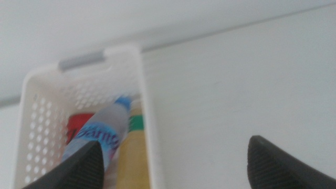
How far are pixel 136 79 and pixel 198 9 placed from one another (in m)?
0.17

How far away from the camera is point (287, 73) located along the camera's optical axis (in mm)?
435

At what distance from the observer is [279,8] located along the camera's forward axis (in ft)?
1.55

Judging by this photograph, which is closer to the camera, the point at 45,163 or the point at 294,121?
the point at 45,163

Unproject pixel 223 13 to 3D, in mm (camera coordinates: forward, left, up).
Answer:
(461, -107, 157)

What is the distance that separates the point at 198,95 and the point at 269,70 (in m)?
0.14

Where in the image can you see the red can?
(79, 126)

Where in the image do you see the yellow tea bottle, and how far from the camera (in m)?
(133, 157), 0.357 m

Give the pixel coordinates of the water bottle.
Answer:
[109,122]

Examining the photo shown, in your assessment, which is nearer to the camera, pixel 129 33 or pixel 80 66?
pixel 80 66

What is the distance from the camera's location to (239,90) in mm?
439

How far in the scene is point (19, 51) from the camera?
458 millimetres

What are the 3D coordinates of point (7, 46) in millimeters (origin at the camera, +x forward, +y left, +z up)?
(441, 298, 90)

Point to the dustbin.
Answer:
(144, 105)

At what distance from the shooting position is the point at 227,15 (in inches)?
18.41

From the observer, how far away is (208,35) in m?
0.50

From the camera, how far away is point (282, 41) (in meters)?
0.46

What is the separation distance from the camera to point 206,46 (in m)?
0.49

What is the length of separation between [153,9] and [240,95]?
0.22 m

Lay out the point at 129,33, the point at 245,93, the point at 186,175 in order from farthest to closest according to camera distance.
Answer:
the point at 129,33 → the point at 245,93 → the point at 186,175

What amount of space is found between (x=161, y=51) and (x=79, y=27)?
0.17 meters
